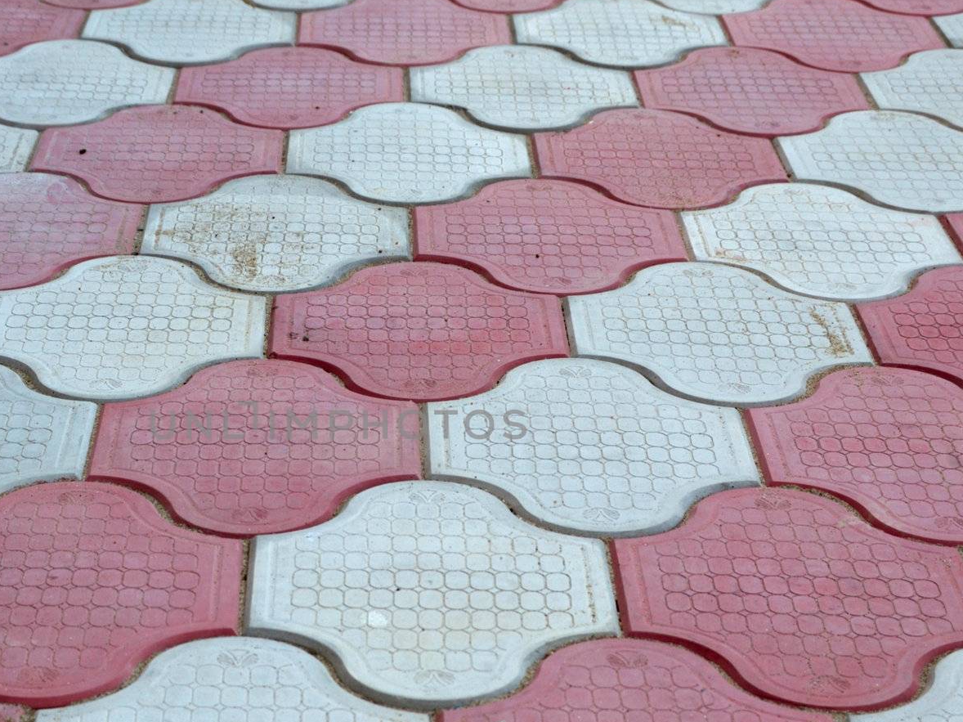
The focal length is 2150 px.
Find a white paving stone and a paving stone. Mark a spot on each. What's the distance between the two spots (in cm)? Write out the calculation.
White paving stone: pixel (430, 590), depth ≈ 130.3 cm
Paving stone: pixel (54, 594), depth ≈ 129.7 cm
Difference across the image ≈ 22.7 cm
Depth difference = 130.3 - 129.7 = 0.6 cm
Straight-line distance = √(difference across the image² + depth difference²) = √(22.7² + 0.6²) = 22.7 cm
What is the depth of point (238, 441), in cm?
142.3
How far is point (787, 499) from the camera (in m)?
1.378
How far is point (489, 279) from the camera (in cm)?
160.8
